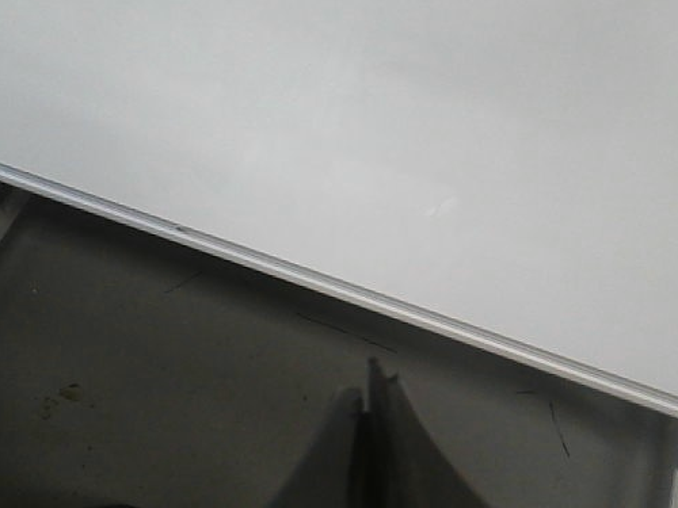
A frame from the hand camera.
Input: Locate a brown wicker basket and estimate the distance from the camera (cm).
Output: no brown wicker basket in view
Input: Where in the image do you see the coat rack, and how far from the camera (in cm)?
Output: no coat rack in this image
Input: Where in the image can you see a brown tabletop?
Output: no brown tabletop in this image
